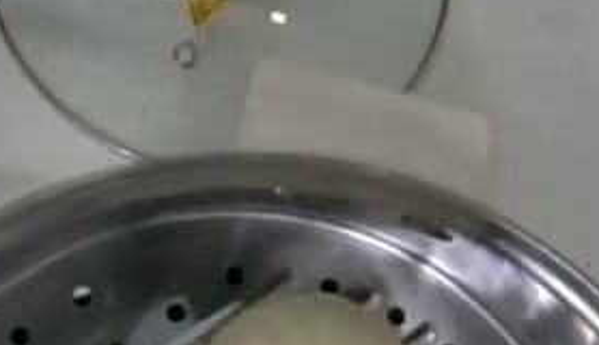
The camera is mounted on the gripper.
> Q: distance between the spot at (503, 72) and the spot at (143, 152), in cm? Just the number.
23.3
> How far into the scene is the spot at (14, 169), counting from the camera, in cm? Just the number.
39.9
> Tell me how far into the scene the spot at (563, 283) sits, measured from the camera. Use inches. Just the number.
9.7
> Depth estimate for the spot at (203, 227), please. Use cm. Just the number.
26.3
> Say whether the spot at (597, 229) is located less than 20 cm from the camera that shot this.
no
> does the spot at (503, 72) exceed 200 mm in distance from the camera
yes
